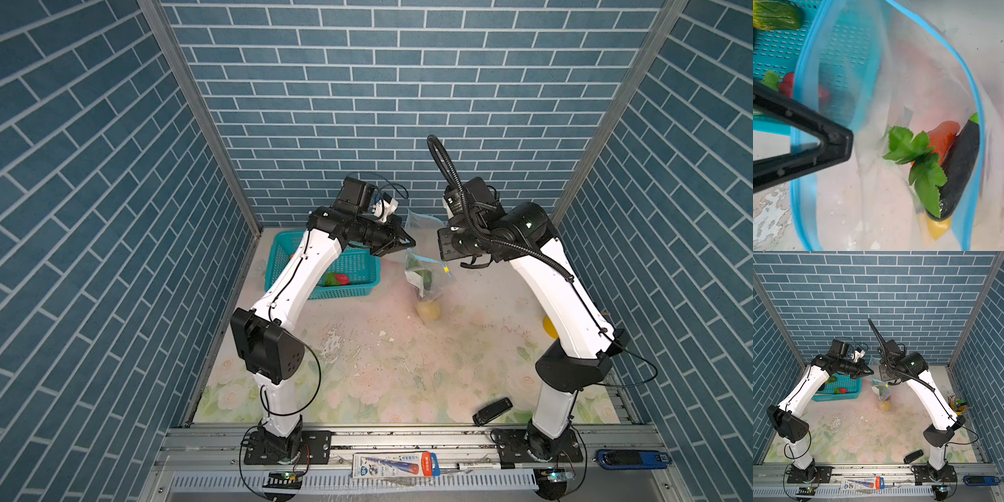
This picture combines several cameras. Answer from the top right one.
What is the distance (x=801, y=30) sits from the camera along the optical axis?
0.586m

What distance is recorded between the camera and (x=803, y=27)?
58.6cm

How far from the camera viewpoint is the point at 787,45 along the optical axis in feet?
1.923

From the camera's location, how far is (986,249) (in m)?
0.400

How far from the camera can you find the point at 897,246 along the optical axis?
1.445 feet

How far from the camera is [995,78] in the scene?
455mm

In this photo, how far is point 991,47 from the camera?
0.471 metres

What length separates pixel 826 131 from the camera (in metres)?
0.155

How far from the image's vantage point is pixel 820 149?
15.4cm
